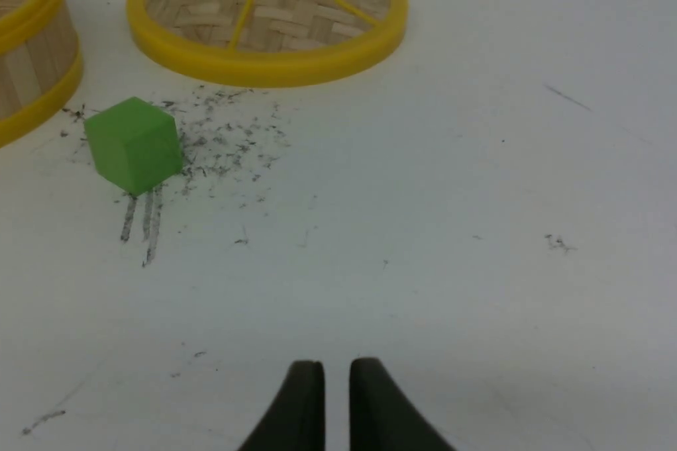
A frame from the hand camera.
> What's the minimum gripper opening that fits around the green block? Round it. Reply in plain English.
Maybe 5 cm.
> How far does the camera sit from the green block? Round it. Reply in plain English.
I'd estimate 31 cm.
